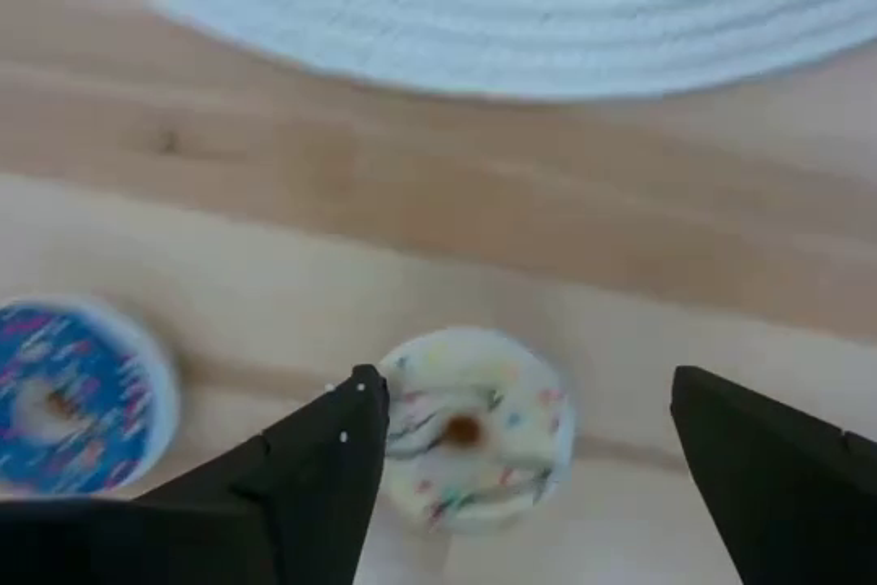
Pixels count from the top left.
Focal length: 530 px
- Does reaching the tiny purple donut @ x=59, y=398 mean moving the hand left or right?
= left
